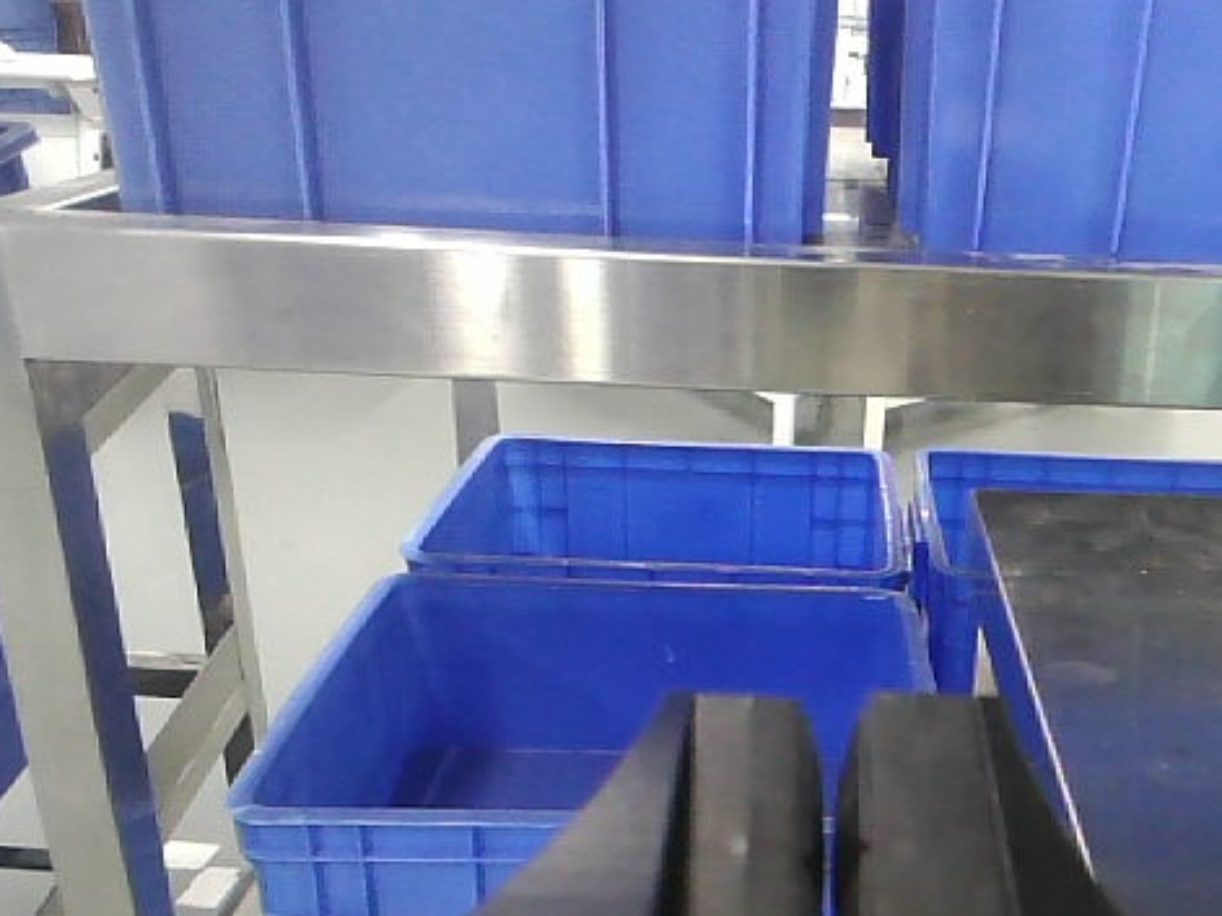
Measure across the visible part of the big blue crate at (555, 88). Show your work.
Physical span: about 32.0 cm
Edges: (105, 88), (828, 88)
Span in the image = 828 - 105 = 723 px
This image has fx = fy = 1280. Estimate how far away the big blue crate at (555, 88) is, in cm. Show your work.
Distance from the camera = focal length * physical span / span in the image = 1280 * 32.0 / 723 = 56.7 cm
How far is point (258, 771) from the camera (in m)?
0.776
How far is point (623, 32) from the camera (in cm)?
56.0
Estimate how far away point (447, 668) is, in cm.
103.4
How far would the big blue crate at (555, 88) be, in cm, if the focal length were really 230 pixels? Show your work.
Distance from the camera = focal length * physical span / span in the image = 230 * 32.0 / 723 = 10.2 cm
